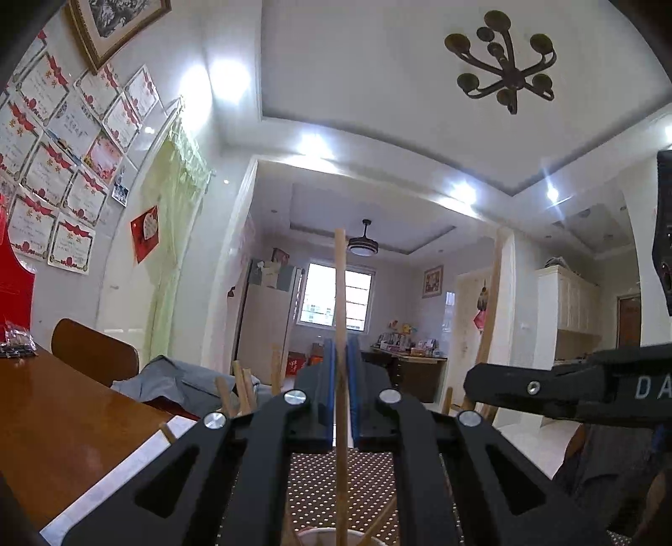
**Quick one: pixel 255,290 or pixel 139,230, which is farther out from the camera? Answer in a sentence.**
Comparing how far pixel 139,230 and pixel 255,290 are from the camera, the farther is pixel 255,290.

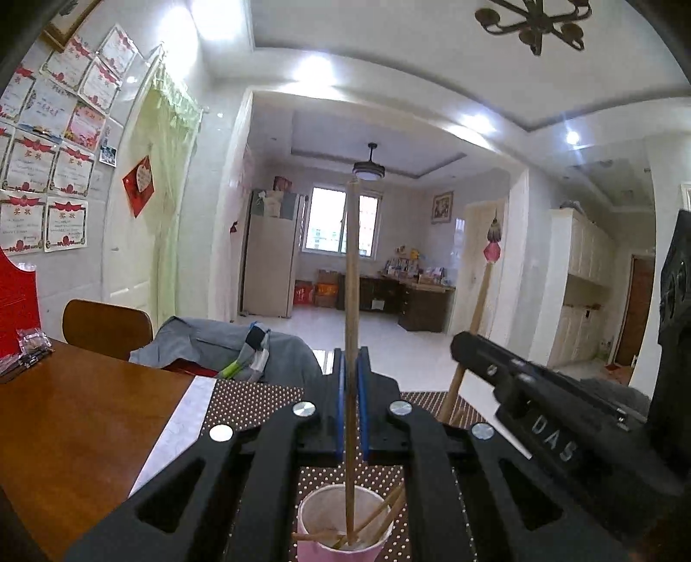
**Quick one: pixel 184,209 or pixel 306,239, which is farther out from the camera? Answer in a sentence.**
Comparing how far pixel 306,239 and pixel 184,209 are from the camera, the farther is pixel 306,239.

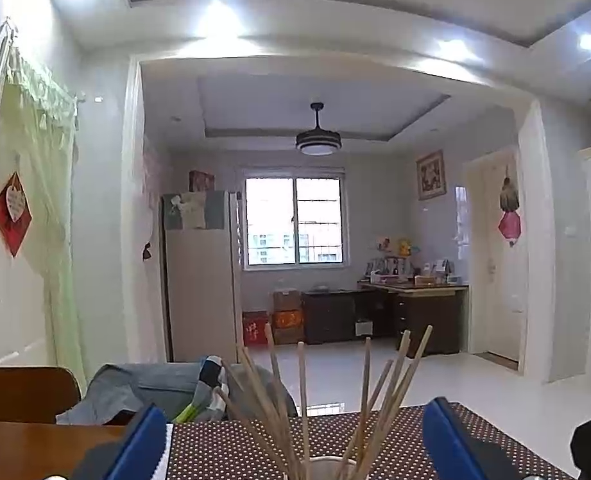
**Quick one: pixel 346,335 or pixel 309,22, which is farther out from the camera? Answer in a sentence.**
Comparing how far pixel 309,22 and pixel 346,335 are from the camera, the farther is pixel 346,335.

